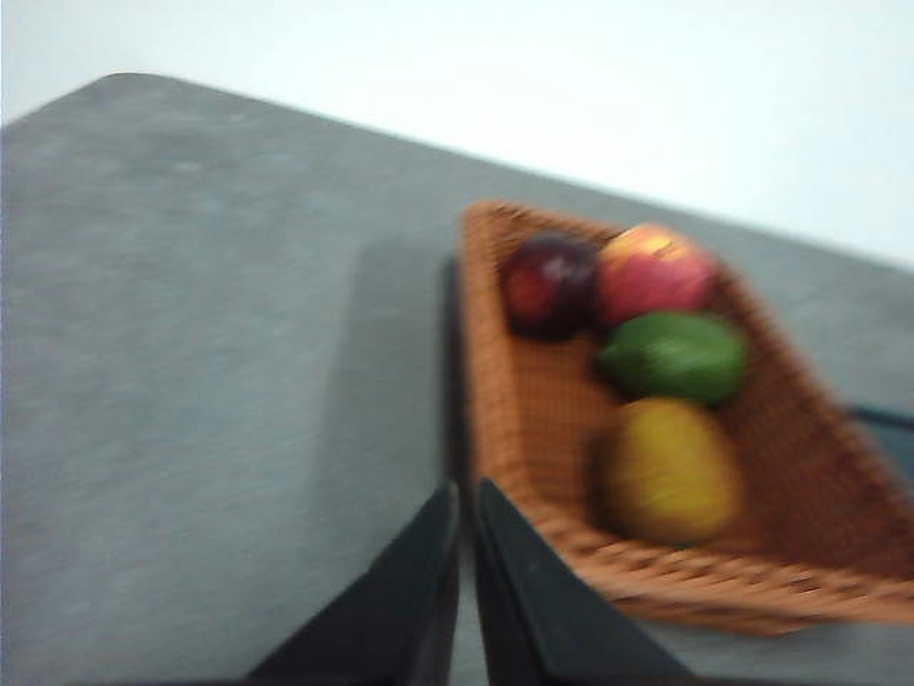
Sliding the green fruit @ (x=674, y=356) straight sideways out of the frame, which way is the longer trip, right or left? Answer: left
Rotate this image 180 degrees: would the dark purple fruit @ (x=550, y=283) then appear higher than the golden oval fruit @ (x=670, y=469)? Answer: no
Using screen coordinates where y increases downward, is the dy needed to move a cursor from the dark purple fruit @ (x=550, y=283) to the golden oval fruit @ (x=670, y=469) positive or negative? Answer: positive
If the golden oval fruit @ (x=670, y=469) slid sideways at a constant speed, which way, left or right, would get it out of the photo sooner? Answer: right
